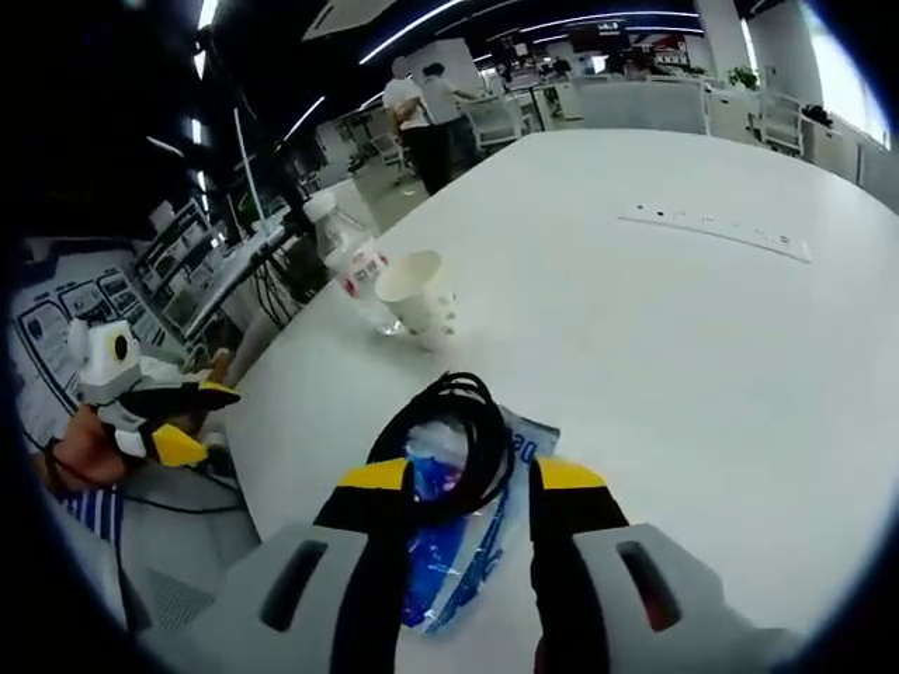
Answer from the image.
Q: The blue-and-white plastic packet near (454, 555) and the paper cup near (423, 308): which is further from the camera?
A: paper cup
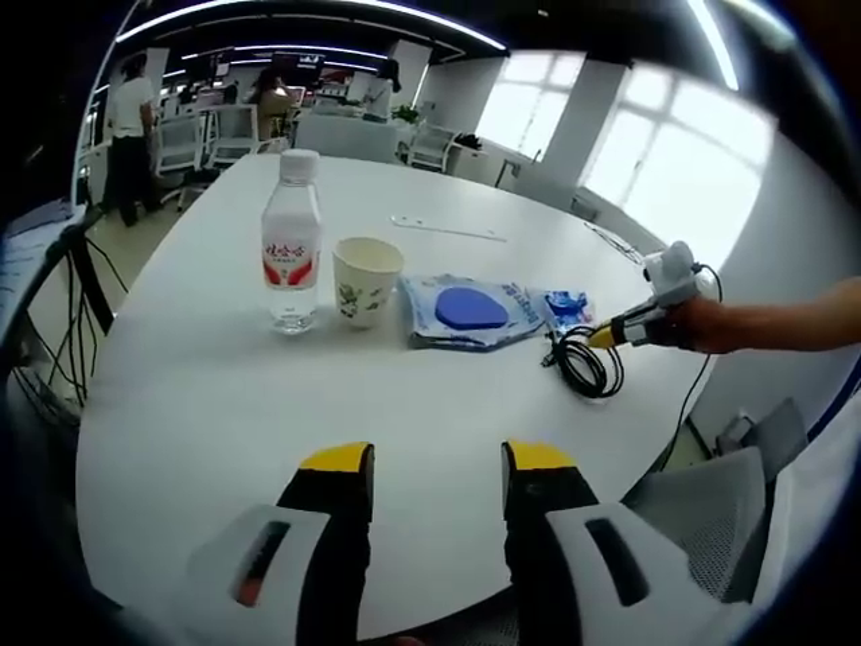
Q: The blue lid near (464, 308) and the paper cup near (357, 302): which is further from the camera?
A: blue lid
